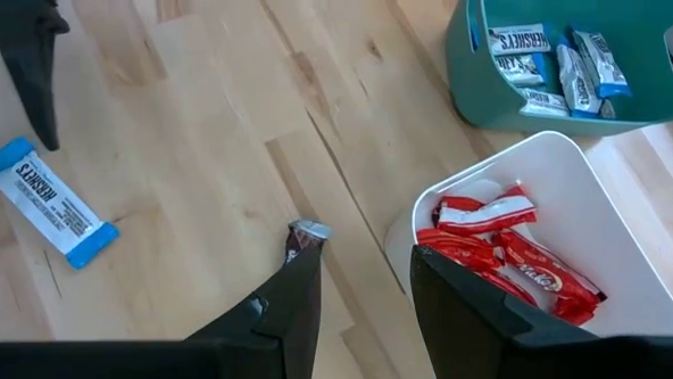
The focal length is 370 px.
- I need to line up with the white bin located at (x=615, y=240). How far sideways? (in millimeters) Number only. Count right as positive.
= +178
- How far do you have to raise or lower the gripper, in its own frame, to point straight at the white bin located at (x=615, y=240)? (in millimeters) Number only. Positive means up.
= -57
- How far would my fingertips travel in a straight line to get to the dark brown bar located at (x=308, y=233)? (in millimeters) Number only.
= 166
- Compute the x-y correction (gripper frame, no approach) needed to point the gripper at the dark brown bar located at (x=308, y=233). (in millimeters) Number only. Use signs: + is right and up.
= (-33, -62)
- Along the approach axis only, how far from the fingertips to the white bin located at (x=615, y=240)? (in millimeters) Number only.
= 130
